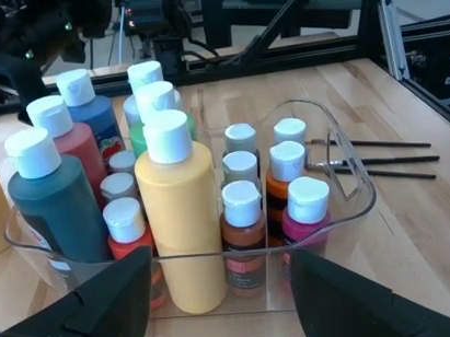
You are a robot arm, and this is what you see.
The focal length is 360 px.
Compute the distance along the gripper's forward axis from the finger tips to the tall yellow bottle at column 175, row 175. approximately 4.0 in
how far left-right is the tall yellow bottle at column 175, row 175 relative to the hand left by 0.7 in
